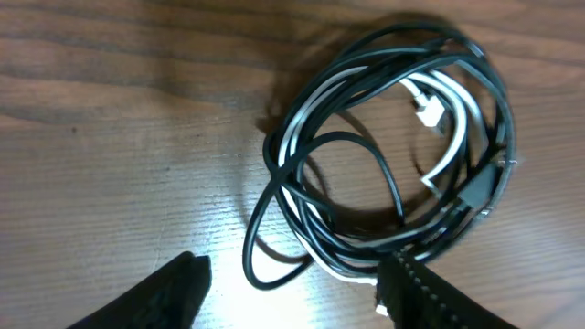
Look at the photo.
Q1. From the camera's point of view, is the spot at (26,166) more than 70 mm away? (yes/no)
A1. yes

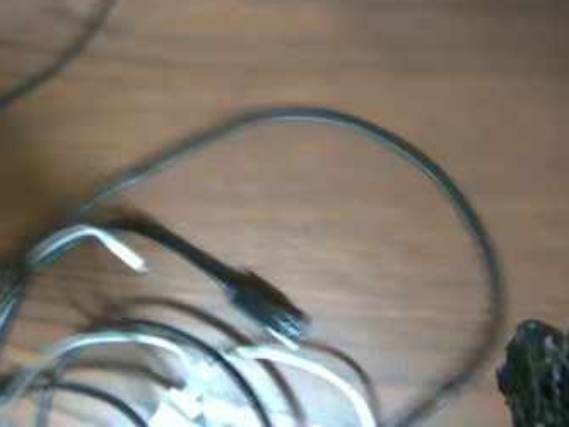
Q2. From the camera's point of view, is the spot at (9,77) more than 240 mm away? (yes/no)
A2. yes

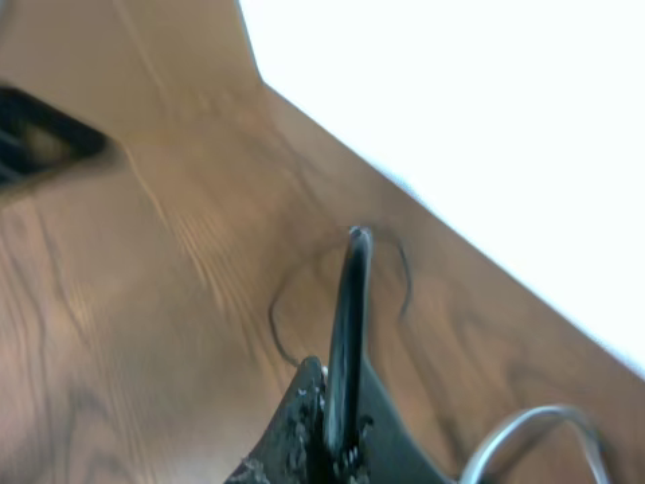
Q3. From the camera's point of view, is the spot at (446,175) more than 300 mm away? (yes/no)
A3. yes

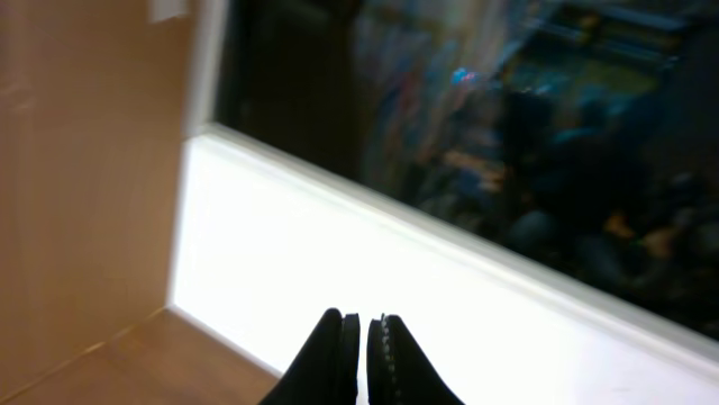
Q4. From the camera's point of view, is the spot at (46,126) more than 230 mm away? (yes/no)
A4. yes

